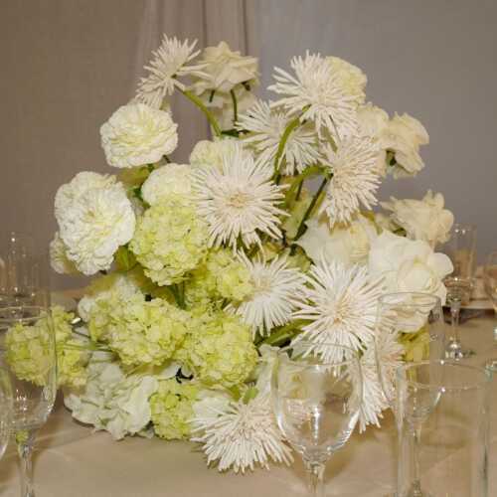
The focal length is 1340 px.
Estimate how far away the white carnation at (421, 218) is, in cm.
148.8
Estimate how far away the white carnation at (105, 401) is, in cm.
141.1
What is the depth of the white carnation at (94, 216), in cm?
131.7
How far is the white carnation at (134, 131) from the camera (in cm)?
137.5
